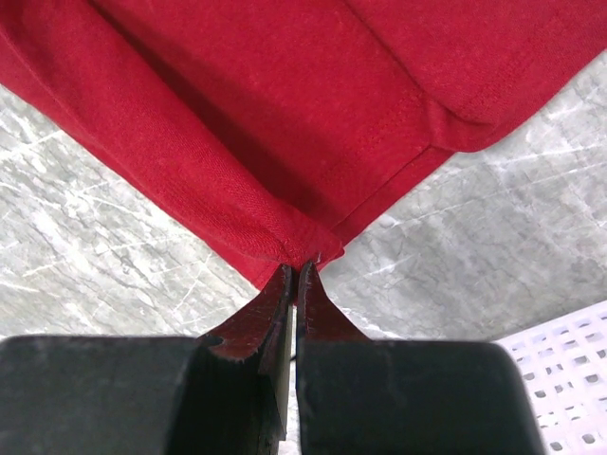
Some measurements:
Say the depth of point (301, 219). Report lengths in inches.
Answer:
About 6.9in.
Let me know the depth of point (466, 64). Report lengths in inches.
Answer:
About 5.9in.
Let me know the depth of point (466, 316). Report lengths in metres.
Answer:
About 0.214m.
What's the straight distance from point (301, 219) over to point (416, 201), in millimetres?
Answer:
About 61mm.
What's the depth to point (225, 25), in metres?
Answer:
About 0.169m.
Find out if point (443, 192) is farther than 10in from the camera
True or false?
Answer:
False.
